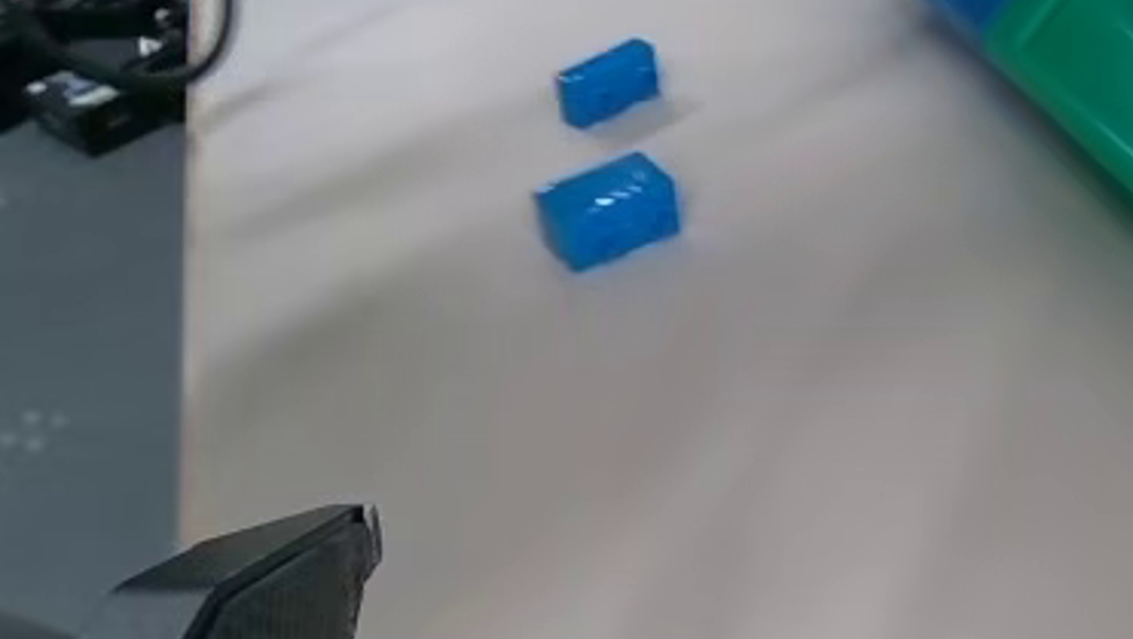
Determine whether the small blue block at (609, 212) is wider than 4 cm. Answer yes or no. no
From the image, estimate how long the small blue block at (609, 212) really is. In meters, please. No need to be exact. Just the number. 0.03
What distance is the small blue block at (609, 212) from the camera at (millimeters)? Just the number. 294
